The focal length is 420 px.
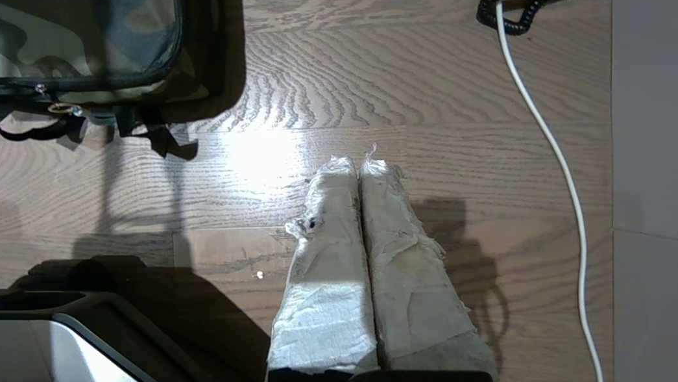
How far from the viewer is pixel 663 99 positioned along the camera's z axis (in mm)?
488

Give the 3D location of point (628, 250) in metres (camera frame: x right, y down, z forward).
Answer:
(0.374, 0.077, 0.556)

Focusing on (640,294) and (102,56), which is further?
(640,294)

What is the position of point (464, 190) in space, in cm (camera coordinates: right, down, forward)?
(16.9, 0.0, 57.8)

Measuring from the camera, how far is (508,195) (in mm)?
579

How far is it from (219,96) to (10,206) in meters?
0.337

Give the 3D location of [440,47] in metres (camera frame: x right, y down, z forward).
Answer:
(0.136, -0.192, 0.572)

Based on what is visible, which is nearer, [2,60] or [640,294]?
[2,60]

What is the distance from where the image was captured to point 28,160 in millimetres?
569

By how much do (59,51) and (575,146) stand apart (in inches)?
24.55

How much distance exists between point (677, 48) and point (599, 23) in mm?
124

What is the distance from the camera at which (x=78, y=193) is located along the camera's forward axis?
0.570 metres

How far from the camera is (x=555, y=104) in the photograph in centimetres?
57.5

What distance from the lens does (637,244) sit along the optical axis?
1.767 ft

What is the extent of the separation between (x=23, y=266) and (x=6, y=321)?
306 mm

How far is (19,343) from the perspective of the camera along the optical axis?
1.064ft

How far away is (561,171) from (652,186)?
0.101 m

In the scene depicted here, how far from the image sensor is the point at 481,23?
571mm

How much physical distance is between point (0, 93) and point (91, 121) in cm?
10.8

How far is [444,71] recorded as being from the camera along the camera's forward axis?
57.2cm

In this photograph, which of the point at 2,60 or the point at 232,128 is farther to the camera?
the point at 232,128
